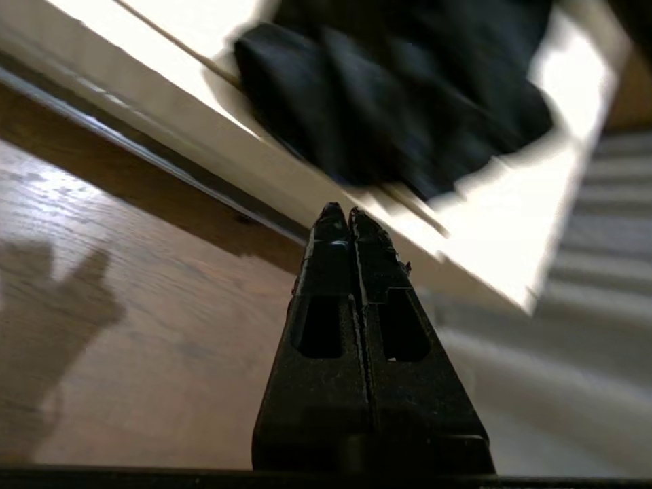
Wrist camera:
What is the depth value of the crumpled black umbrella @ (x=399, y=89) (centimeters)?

~21.9 cm

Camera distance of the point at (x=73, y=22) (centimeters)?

~21.7 cm

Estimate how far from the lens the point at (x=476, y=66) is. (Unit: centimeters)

~21.5 cm

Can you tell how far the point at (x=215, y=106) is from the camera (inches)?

~10.0 in

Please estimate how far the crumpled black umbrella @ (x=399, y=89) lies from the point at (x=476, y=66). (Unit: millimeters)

~38 mm

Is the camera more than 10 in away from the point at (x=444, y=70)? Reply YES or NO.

NO

